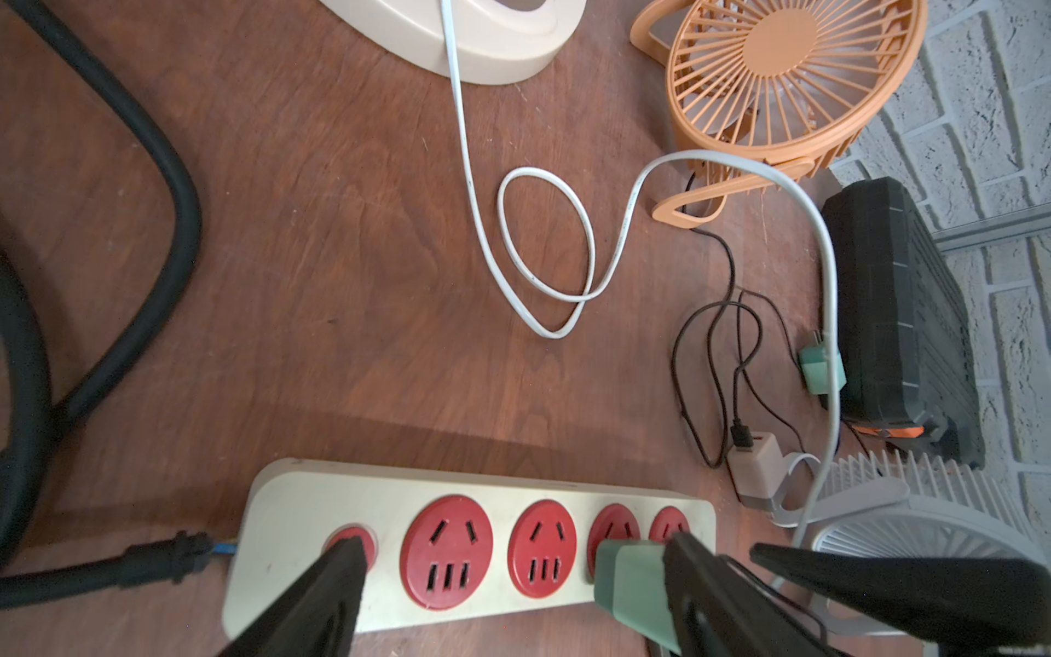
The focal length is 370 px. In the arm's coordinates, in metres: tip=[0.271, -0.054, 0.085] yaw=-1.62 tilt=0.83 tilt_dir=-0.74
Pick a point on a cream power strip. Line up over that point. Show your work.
Cream power strip: at (483, 546)
Where the gripper would land: (447, 504)
Gap right in the image ≈ 0.015 m
Gap up in the image ≈ -0.017 m
Image right, in the arm's axes = (cos(yaw), sin(yaw)) = (cos(-1.62), sin(-1.62)) = (-0.049, -0.999)
Image up, in the arm's axes = (-sin(yaw), cos(yaw)) = (0.999, -0.049)
Move = gap right × image right + gap up × image up = 0.015 × (-0.049, -0.999) + (-0.017) × (0.999, -0.049) = (-0.018, -0.014) m
New position = tip + move = (0.271, -0.054) + (-0.018, -0.014) = (0.253, -0.068) m
Distance to move = √((-0.018)² + (-0.014)²) = 0.023 m
Already lined up (within 0.02 m)? 0.023 ≥ 0.02, so no
